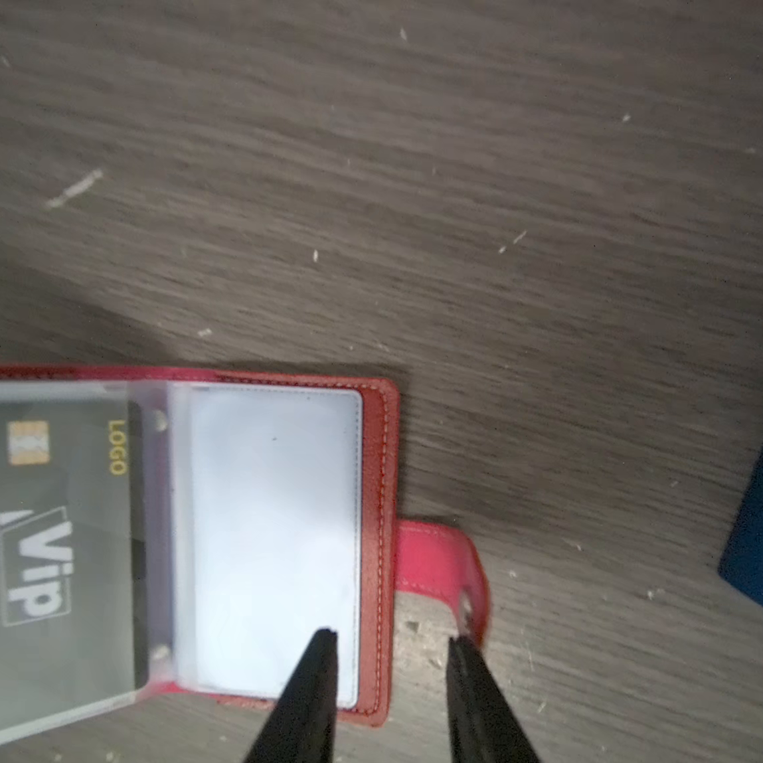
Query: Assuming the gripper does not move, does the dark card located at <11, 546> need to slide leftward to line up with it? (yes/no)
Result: no
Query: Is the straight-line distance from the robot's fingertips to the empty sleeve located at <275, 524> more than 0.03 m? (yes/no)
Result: yes
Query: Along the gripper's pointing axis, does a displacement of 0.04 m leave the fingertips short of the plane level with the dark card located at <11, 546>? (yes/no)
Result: no
